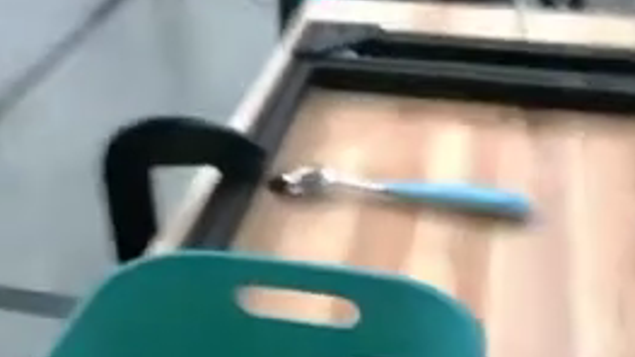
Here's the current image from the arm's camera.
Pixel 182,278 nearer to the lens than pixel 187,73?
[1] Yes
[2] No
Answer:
1
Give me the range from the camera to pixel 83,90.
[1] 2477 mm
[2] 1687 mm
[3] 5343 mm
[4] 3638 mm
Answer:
1
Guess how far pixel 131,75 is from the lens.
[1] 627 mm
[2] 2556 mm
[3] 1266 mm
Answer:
2
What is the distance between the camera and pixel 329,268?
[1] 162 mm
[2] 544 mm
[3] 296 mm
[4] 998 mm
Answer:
3
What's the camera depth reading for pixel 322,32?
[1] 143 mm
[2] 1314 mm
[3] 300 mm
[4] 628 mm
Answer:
4
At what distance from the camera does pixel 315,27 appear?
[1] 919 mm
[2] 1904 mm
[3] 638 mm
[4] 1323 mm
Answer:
3
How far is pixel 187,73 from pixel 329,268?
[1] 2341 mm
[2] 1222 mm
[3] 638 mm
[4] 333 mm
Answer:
1
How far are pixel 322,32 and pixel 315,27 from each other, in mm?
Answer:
13 mm
